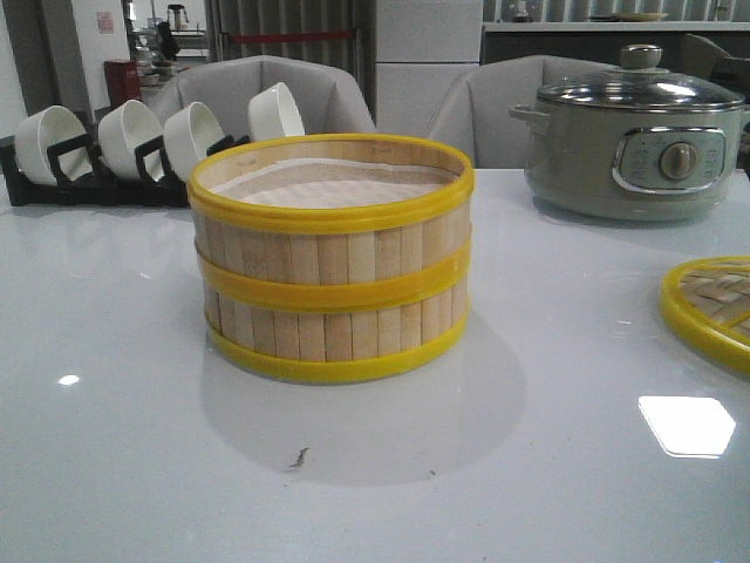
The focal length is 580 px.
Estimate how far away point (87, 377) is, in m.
0.42
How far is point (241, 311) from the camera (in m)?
0.40
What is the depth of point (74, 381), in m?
0.41
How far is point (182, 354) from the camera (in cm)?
44.3
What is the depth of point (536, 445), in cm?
34.9
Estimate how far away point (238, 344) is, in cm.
41.4
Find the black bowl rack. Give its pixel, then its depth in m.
(165, 192), 0.767 m
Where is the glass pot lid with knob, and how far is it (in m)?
(640, 80), 0.701 m
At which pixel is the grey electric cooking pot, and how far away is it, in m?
(633, 141), 0.633 m
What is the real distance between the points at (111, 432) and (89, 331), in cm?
14.6
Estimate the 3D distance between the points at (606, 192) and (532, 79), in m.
0.54
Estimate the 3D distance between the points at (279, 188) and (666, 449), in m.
0.37
